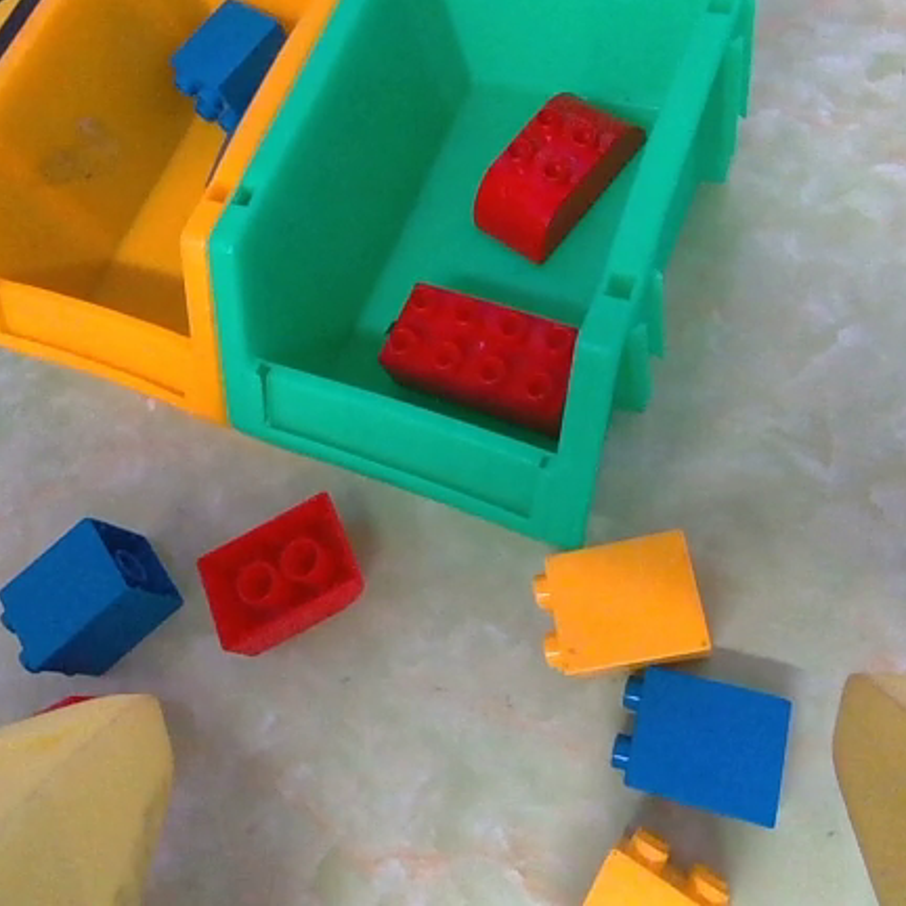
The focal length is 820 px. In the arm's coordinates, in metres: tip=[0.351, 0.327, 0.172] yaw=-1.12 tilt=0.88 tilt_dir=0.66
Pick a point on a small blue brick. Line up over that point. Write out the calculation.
Small blue brick: pixel (703, 747)
Going straight down, the gripper lands at: (628, 749)
Error right in the image: about 0.019 m
Error up in the image: about 0.001 m
Image right, in the arm's axes = (cos(yaw), sin(yaw)) = (cos(-1.12), sin(-1.12)) = (0.436, -0.900)
Image up, in the arm's axes = (-sin(yaw), cos(yaw)) = (0.900, 0.436)
Move = error right * image right + error up * image up = 0.019 * (0.436, -0.900) + 0.001 * (0.900, 0.436) = (0.009, -0.017) m
Goal = tip + move = (0.351, 0.327) + (0.009, -0.017) = (0.360, 0.310) m
Length of the move = sqrt(0.009^2 + (-0.017)^2) = 0.019 m
Already lined up (within 0.02 m)? 0.019 < 0.02, so yes
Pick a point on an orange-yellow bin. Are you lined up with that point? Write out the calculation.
Orange-yellow bin: pixel (80, 191)
Going straight down, the gripper lands at: (628, 749)
Error right in the image: about -0.192 m
Error up in the image: about 0.204 m
Image right, in the arm's axes = (cos(yaw), sin(yaw)) = (cos(-1.12), sin(-1.12)) = (0.436, -0.900)
Image up, in the arm's axes = (-sin(yaw), cos(yaw)) = (0.900, 0.436)
Move = error right * image right + error up * image up = -0.192 * (0.436, -0.900) + 0.204 * (0.900, 0.436) = (0.100, 0.262) m
Goal = tip + move = (0.351, 0.327) + (0.100, 0.262) = (0.451, 0.589) m
Length of the move = sqrt(0.100^2 + 0.262^2) = 0.280 m
Lined up (within 0.02 m)? 0.280 >= 0.02, so no
